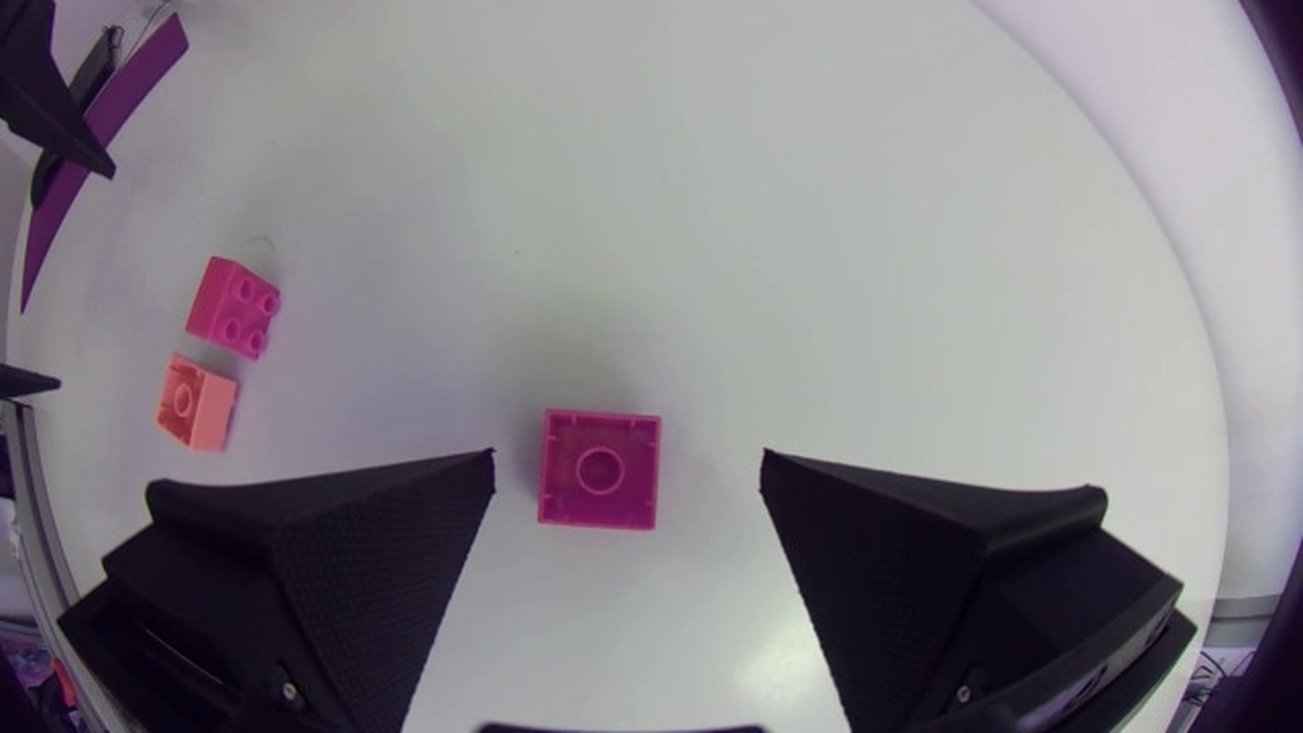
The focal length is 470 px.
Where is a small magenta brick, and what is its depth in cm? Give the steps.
Pixel: (599, 444)
Edge pixels: (543, 466), (656, 473)
Apparent span = sqrt((656 - 543)^2 + (473 - 466)^2) = 113 px
True span: about 3.1 cm
Depth = focal length * true span / apparent span = 470 * 3.1 / 113 = 12.9 cm
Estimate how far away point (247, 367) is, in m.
0.141
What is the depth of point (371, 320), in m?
0.149
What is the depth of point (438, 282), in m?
0.154
